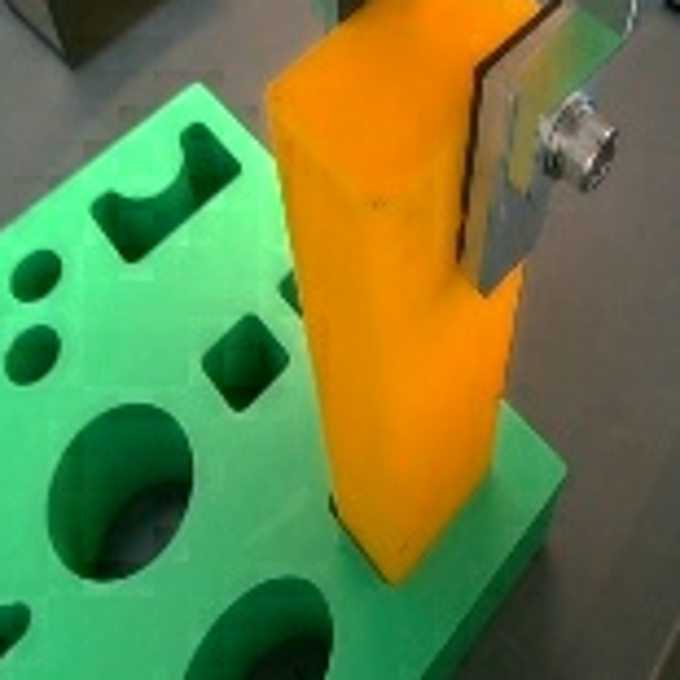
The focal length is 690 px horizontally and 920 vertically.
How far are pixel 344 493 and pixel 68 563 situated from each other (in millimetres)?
115

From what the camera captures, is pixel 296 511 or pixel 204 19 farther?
pixel 204 19

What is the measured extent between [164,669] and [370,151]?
0.162 meters

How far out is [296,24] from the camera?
17.31 inches

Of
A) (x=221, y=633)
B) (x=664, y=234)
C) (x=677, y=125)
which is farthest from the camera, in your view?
(x=677, y=125)

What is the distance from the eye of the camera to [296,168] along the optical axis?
0.416 ft

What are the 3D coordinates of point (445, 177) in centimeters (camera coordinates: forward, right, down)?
(12.0, 1.9, -2.2)

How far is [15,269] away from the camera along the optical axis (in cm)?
30.3

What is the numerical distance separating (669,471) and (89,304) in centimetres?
25.2

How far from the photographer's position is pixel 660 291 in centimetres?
33.2

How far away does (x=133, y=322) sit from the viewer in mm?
285

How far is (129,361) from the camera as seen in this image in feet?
0.909

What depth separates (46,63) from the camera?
0.440m

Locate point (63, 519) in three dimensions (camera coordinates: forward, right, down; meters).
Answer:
(0.262, -0.102, 0.050)

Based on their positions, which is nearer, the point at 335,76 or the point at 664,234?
the point at 335,76

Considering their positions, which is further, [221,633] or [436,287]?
[221,633]

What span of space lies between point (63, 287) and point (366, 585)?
161mm

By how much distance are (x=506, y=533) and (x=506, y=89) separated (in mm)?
153

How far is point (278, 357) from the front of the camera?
0.931 ft

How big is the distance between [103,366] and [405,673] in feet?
0.481

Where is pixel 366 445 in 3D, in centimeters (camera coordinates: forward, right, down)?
(17.2, 0.7, 2.0)

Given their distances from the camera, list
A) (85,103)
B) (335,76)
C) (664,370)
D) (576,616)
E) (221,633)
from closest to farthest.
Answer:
(335,76) < (221,633) < (576,616) < (664,370) < (85,103)

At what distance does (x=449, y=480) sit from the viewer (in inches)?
8.15
